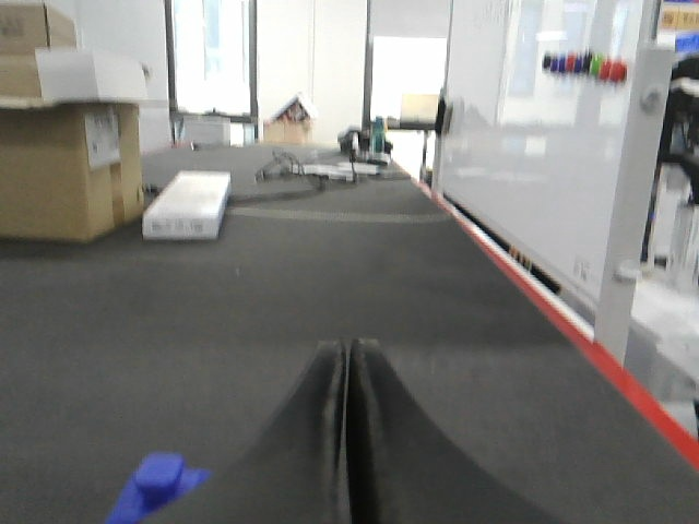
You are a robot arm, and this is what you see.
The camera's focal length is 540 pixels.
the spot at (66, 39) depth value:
1160 millimeters
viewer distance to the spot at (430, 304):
778 millimeters
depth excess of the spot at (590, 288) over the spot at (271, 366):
147 millimeters
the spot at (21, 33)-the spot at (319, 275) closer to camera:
the spot at (319, 275)
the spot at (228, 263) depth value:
923 millimeters
